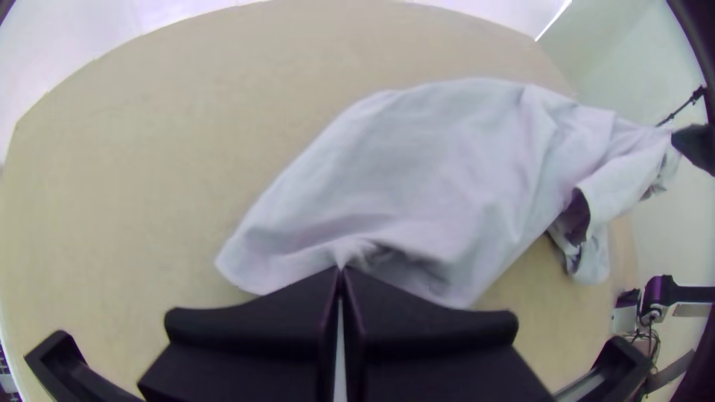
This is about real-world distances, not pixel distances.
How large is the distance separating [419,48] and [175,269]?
0.361 metres

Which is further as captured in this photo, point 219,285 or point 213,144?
point 213,144

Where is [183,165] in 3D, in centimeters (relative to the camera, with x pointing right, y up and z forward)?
(-12.6, 3.3, 17.8)

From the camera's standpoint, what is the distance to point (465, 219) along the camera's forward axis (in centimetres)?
15.8

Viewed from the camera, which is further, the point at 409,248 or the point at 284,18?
the point at 284,18

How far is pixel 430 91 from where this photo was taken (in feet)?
0.623

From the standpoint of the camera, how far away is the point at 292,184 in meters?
0.149

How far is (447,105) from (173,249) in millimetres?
244

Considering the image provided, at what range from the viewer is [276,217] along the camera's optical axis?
0.453 feet

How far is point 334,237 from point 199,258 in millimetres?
99

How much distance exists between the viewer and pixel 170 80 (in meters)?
0.201

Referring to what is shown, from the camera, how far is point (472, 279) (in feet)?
0.521

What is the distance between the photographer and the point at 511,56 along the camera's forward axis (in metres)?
0.348

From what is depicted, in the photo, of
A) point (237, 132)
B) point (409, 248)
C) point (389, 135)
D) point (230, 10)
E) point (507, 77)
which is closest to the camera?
point (409, 248)

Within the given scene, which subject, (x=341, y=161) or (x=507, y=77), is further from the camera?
(x=507, y=77)

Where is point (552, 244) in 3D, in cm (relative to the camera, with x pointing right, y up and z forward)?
(25.3, -4.6, 22.6)

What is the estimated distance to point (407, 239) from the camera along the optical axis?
5.89 inches

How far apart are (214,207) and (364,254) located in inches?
4.50

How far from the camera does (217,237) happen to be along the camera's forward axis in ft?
0.550

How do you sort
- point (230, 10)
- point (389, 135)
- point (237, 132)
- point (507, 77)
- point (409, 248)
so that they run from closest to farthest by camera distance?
point (409, 248) < point (389, 135) < point (237, 132) < point (230, 10) < point (507, 77)

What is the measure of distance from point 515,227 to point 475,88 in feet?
0.424

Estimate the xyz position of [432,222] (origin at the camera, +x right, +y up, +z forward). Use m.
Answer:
(0.060, -0.010, 0.158)
